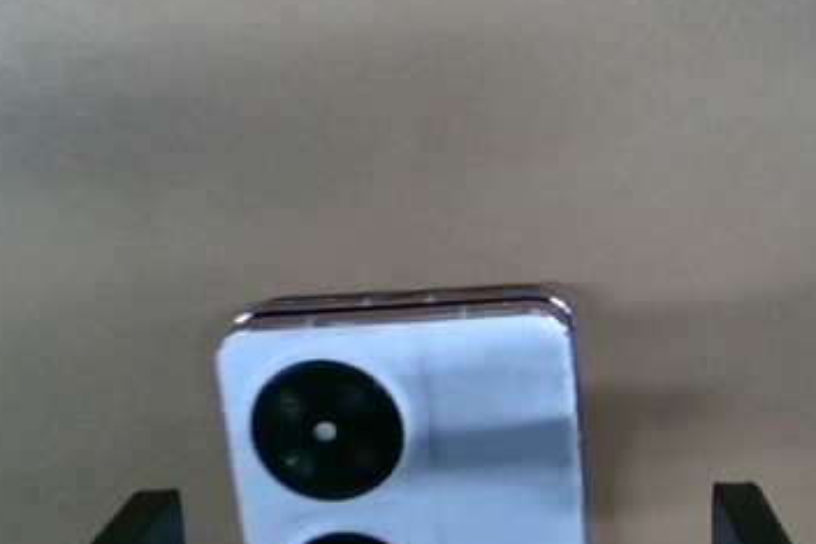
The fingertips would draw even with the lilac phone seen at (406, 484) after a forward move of 18mm.
